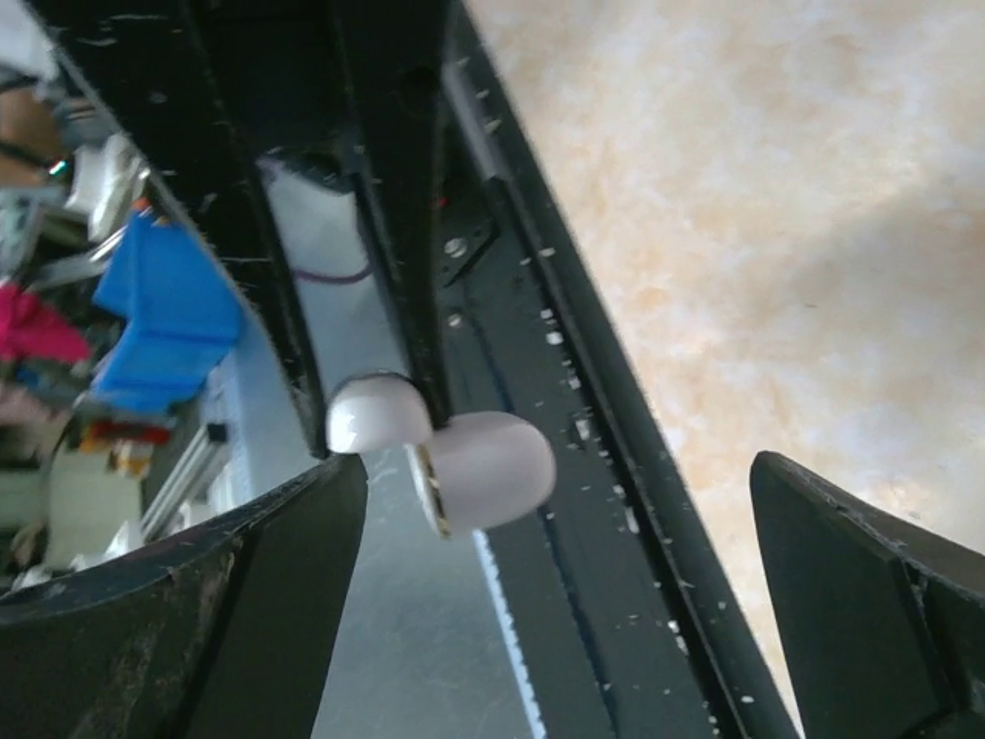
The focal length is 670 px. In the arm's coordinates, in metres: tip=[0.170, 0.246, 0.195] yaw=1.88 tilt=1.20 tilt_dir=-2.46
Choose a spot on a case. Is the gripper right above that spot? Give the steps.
Case: pixel (494, 470)
Going straight down, the gripper lands at: (857, 481)
Error right in the image: about -0.009 m
Error up in the image: about -0.001 m
Image right, in the arm's axes = (cos(yaw), sin(yaw)) = (cos(1.88), sin(1.88)) = (-0.304, 0.953)
Image up, in the arm's axes = (-sin(yaw), cos(yaw)) = (-0.953, -0.304)
Move = error right * image right + error up * image up = -0.009 * (-0.304, 0.953) + (-0.001) * (-0.953, -0.304) = (0.004, -0.008) m
Goal = tip + move = (0.170, 0.246) + (0.004, -0.008) = (0.174, 0.238) m
Length of the move = sqrt(0.004^2 + (-0.008)^2) = 0.009 m
Lined up (within 0.02 m)? 0.009 < 0.02, so yes
